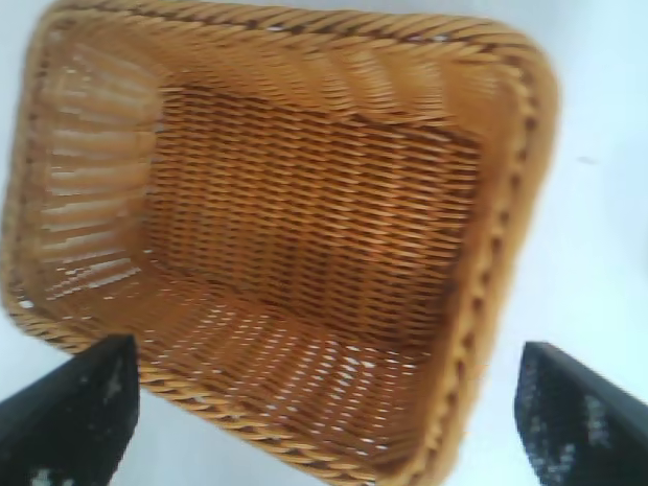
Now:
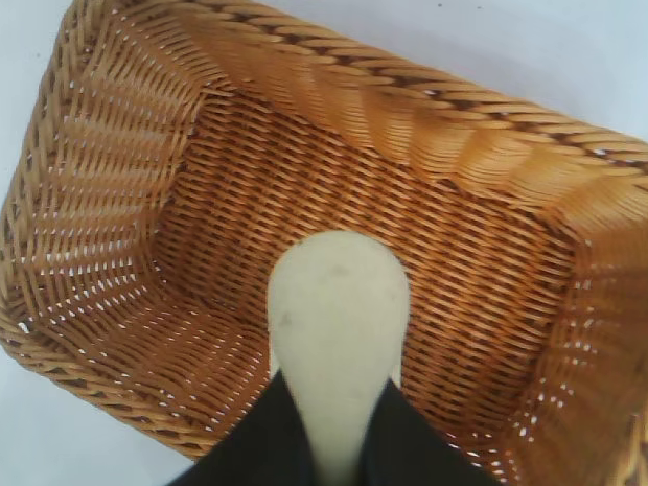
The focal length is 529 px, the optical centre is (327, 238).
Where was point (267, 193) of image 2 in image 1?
[217, 166]
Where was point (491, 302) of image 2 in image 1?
[411, 220]
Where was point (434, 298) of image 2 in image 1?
[359, 227]
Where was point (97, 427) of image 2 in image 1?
hidden
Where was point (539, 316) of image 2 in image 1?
[455, 223]
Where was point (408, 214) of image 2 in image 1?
[330, 156]
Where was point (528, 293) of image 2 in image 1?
[442, 204]
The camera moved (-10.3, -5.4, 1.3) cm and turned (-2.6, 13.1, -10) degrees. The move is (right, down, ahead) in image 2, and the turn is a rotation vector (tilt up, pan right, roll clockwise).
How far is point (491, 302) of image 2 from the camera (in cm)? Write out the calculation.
Same point in image 1: (411, 220)
Lens distortion: small
Without the rotation = (411, 220) rotated by (2.6, -13.1, 10) degrees = (294, 200)
Shift in x = 294 - 491 = -197 px
Pixels from centre = 294 - 327 = -33 px
Depth = (focal length * move right - pixels from centre * move ahead) / shift = (529 * (-10.3) - (-33) * 1.3) / (-197) = (-5448.7 - (-42.9)) / (-197) = -5405.8 / (-197) = 27.4 cm
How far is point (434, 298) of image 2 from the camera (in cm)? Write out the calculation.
Same point in image 1: (359, 227)
Lens distortion: small
Without the rotation = (359, 227) rotated by (2.6, -13.1, 10) degrees = (241, 198)
Shift in x = 241 - 434 = -193 px
Pixels from centre = 241 - 327 = -86 px
Depth = (focal length * move right - pixels from centre * move ahead) / shift = (529 * (-10.3) - (-86) * 1.3) / (-193) = (-5448.7 - (-111.8)) / (-193) = -5336.9 / (-193) = 27.7 cm
